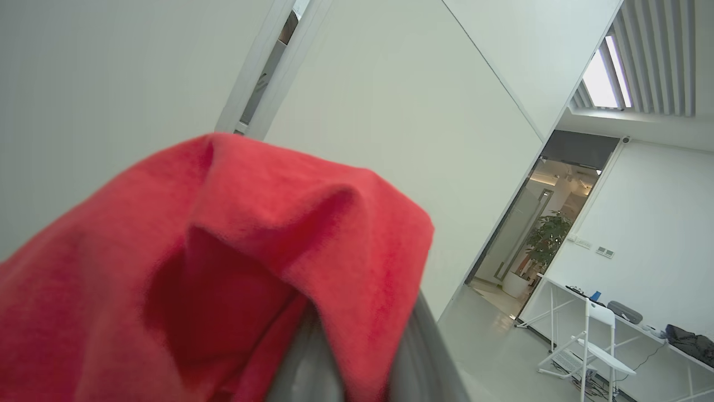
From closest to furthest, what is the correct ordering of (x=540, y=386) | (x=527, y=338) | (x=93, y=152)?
1. (x=93, y=152)
2. (x=540, y=386)
3. (x=527, y=338)

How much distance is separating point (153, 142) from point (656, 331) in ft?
13.458

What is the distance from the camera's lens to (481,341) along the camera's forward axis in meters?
2.501

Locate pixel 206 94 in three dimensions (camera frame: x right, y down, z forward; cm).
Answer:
(-26.9, -19.1, 48.3)

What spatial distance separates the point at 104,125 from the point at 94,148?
0.138 feet

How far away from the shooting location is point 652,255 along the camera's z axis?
107.79 inches

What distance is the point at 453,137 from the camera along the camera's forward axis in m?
0.835

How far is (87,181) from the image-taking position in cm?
43.9

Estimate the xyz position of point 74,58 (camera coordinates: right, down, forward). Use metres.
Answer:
(-0.415, -0.209, 0.377)

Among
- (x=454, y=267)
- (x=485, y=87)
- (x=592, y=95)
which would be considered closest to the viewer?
(x=485, y=87)

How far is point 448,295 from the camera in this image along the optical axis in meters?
1.165

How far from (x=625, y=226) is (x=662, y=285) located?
2.259ft

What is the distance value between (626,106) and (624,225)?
134.1 cm

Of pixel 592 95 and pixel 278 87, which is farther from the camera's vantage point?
pixel 592 95

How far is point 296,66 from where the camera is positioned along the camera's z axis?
0.538 m

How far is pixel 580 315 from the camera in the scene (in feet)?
10.121

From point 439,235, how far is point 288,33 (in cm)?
75.8

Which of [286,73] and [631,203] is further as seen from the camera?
[631,203]

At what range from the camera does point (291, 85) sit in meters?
0.548

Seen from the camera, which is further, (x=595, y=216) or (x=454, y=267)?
(x=595, y=216)

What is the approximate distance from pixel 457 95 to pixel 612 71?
269.6 cm

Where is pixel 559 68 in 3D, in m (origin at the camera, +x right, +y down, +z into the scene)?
(0.748, -0.488, 0.986)

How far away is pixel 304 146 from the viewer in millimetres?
607
